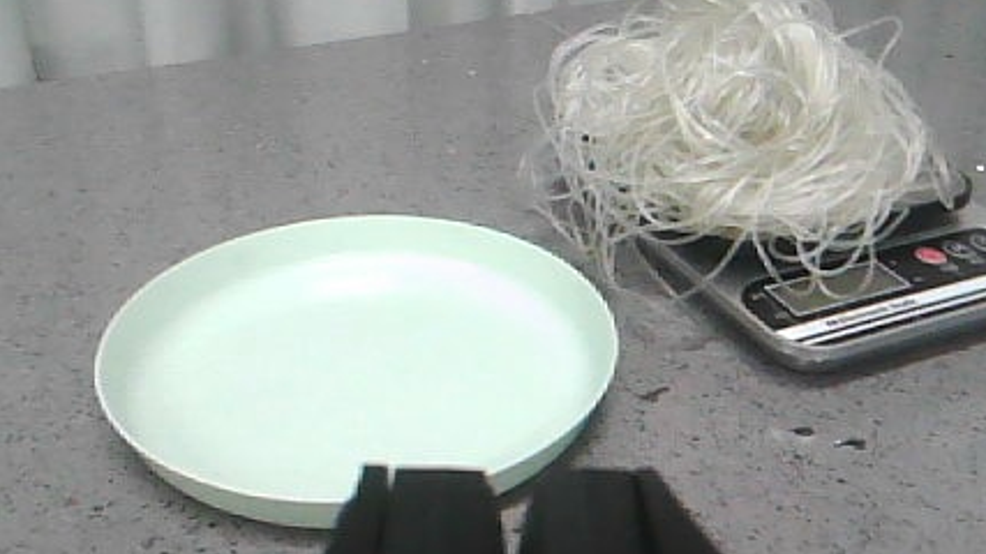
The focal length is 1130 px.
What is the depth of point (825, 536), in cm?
35.0
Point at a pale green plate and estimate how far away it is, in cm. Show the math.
Pixel: (301, 354)
Edge pixels: (106, 416), (609, 314)
Size in pixels = sqrt((609 - 106)^2 + (416 - 314)^2) = 513 px
True size: about 18.1 cm
Depth = focal length * true size / size in pixels = 1130 * 18.1 / 513 = 39.9 cm
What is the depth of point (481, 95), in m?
0.676
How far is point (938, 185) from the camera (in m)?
0.472
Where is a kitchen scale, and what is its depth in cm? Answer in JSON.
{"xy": [947, 273], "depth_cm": 44.9}
